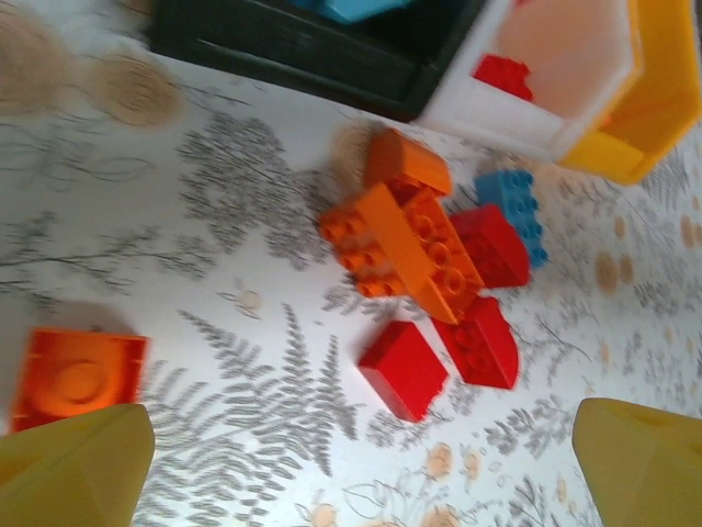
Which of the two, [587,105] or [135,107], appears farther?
[587,105]

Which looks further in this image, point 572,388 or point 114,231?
point 572,388

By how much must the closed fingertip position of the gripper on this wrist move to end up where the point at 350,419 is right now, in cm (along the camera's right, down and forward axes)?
(-0.4, 3.8, 10.5)

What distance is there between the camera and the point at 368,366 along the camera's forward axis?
197mm

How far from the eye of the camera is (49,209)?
139 millimetres

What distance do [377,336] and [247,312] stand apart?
6.9 cm

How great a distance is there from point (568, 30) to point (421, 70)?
13.9 cm

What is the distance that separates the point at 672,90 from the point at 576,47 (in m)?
0.124

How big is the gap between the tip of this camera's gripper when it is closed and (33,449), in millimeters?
60

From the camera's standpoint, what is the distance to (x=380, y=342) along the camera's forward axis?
0.683ft

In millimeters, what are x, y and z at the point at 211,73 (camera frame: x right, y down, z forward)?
(-60, -79, 176)

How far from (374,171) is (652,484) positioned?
0.168m

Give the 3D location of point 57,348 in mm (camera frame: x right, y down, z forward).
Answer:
(-87, 25, 124)

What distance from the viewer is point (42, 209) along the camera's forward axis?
138 millimetres

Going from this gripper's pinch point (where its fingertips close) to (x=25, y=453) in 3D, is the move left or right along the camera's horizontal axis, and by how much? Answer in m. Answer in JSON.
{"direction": "left", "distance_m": 0.057}

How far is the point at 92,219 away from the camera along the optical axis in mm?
146

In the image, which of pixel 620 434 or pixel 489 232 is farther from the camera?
pixel 489 232

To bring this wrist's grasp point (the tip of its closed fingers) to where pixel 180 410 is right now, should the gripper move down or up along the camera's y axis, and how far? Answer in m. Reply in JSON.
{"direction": "down", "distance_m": 0.019}

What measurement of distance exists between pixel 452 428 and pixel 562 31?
24.9 cm

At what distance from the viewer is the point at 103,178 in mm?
149

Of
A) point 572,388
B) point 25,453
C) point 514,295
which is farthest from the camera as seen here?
point 572,388

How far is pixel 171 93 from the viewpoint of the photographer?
6.53 inches

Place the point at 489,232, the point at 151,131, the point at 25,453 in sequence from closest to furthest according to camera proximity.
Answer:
the point at 25,453, the point at 151,131, the point at 489,232

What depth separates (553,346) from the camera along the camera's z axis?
0.996ft

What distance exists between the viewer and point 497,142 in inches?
9.32

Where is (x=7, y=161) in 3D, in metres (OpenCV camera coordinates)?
(-0.110, -0.032, 0.134)

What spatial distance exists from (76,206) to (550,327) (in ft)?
0.953
